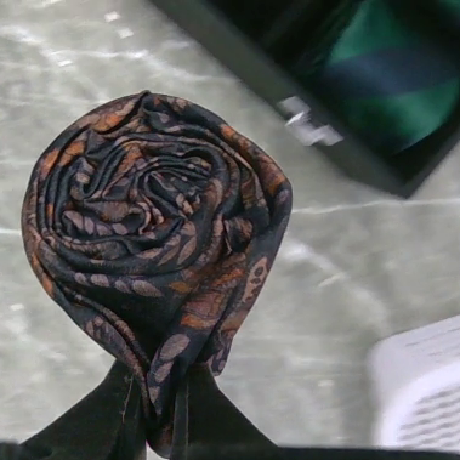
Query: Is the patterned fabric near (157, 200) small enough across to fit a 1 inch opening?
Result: No.
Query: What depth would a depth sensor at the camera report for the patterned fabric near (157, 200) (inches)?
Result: Around 4.8 inches.
